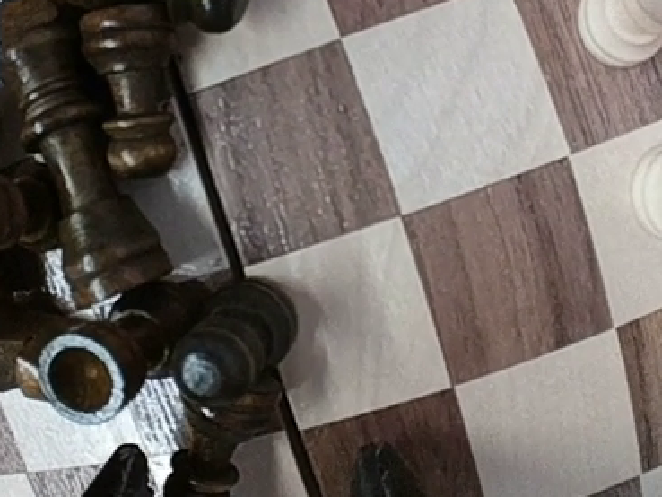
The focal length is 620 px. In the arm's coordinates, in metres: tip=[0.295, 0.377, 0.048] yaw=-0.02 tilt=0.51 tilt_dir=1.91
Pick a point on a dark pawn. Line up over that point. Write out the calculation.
Dark pawn: pixel (244, 338)
Going straight down, the gripper lands at: (261, 454)
Gap right in the image: about 0.002 m
Gap up in the image: about 0.028 m
Image right, in the arm's axes = (cos(yaw), sin(yaw)) = (cos(-0.02), sin(-0.02)) = (1.000, -0.020)
Image up, in the arm's axes = (-sin(yaw), cos(yaw)) = (0.020, 1.000)
Move = gap right * image right + gap up * image up = 0.002 * (1.000, -0.020) + 0.028 * (0.020, 1.000) = (0.003, 0.028) m
New position = tip + move = (0.295, 0.377) + (0.003, 0.028) = (0.298, 0.405) m
Distance to move = sqrt(0.003^2 + 0.028^2) = 0.028 m
Lined up to begin with (within 0.02 m)? 0.028 >= 0.02, so no
